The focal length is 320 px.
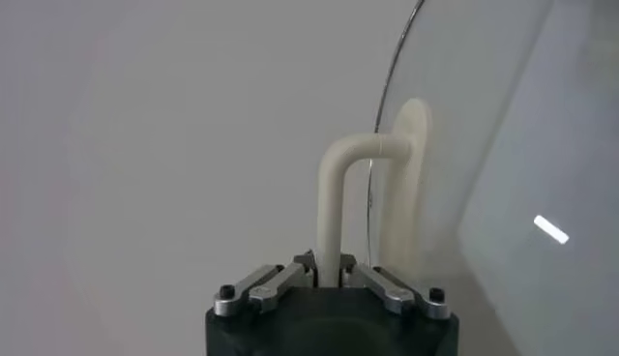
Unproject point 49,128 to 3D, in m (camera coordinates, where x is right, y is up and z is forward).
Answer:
(-0.441, 0.093, 0.536)

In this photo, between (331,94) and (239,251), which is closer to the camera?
(331,94)

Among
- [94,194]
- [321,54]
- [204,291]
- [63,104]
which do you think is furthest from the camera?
[204,291]

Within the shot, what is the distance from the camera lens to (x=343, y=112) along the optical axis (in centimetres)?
50.4

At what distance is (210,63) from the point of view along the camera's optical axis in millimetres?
479

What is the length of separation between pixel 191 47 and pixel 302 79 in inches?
6.73

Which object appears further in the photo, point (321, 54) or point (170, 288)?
point (170, 288)

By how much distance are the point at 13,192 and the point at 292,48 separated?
0.580 metres

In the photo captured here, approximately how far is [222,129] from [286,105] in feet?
0.374

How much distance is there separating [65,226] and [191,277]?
25.9 cm

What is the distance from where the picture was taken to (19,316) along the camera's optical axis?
2.311ft

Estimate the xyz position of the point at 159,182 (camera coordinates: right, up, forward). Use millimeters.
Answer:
(-274, 2, 578)

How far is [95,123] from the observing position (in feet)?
1.736

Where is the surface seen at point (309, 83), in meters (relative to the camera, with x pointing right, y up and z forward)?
(-0.001, 0.152, 0.486)

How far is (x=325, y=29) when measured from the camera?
45.5cm

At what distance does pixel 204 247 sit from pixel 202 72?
0.341 meters

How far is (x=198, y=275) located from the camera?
2.205 ft

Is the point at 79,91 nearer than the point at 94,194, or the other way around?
the point at 79,91

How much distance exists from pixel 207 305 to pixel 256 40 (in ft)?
1.793

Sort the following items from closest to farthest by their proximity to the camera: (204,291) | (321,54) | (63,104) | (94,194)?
(321,54), (63,104), (94,194), (204,291)

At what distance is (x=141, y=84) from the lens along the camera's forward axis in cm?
49.7

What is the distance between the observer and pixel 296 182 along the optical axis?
566 millimetres

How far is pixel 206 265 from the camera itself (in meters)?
0.662
